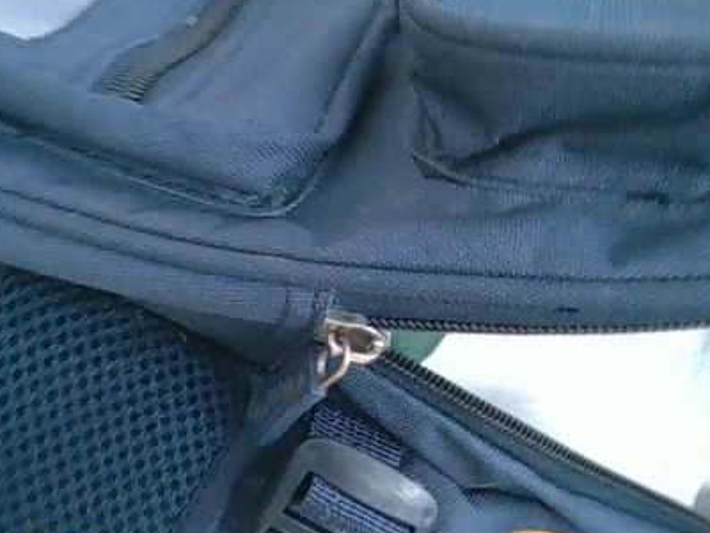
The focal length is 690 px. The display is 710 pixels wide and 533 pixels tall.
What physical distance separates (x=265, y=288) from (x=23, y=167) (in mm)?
58

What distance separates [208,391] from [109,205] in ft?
0.148

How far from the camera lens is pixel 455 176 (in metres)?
0.134

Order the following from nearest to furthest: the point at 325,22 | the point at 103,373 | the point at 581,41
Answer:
the point at 581,41 < the point at 103,373 < the point at 325,22

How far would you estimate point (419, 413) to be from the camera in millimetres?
150

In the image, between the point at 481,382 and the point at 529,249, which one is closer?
the point at 529,249

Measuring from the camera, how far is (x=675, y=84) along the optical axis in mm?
113

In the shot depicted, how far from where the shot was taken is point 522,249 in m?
0.123

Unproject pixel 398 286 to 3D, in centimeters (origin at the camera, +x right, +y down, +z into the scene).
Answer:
(0.8, 0.4, 12.5)

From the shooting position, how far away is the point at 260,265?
0.428 feet

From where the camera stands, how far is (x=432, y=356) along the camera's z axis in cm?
22.8

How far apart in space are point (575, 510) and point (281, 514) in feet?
0.243

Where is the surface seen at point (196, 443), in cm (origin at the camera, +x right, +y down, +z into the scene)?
(-3.4, 3.8, 14.5)

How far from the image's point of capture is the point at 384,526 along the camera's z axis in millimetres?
142

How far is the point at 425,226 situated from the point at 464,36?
0.108 ft

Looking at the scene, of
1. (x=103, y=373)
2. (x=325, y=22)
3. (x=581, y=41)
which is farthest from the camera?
(x=325, y=22)

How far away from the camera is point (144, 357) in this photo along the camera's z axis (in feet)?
0.479

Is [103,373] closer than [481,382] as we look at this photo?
Yes

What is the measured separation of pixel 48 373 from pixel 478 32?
10.5 cm

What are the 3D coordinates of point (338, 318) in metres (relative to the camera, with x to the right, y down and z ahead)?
(-0.003, 0.010, 0.128)

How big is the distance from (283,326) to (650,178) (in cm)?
7.0

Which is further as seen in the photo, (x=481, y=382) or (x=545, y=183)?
(x=481, y=382)

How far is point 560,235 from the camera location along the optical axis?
0.124 m
